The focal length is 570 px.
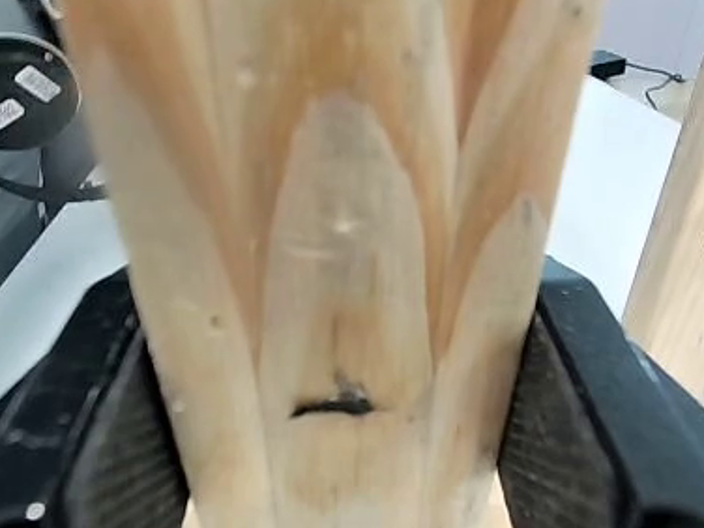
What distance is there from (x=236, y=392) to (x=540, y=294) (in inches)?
1.50

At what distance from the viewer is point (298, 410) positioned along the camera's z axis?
6.6 centimetres

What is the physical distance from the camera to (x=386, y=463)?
7.2 cm

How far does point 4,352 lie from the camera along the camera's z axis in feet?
1.062

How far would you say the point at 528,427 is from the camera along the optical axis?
7.0 cm

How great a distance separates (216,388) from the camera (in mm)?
65

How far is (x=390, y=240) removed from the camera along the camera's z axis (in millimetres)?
57

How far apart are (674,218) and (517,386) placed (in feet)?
0.523

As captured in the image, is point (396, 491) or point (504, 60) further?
point (396, 491)

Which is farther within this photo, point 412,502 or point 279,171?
point 412,502

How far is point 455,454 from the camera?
75 mm

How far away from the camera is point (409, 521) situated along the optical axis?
0.256 feet

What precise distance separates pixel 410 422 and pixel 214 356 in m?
0.025

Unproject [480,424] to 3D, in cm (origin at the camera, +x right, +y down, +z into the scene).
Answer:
(1.6, 2.0, 7.4)

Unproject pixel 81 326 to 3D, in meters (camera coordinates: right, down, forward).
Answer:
(-0.031, 0.007, 0.065)

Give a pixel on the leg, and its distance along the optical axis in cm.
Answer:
(322,199), 5.5 cm

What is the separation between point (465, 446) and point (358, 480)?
0.047ft
